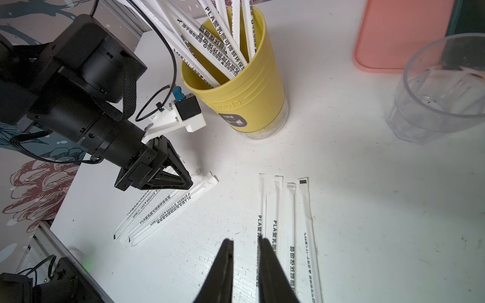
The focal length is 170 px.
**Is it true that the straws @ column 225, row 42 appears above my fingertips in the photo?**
Yes.

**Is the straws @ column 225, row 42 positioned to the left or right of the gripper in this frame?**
Left.

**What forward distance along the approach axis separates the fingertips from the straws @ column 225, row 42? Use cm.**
19.4cm.

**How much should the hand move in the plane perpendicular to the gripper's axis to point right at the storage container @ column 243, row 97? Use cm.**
0.1cm to the left; 5.0cm up.

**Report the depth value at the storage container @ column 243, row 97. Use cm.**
20.0cm.

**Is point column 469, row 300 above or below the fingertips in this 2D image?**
Below.

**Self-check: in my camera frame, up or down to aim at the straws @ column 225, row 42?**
Up.

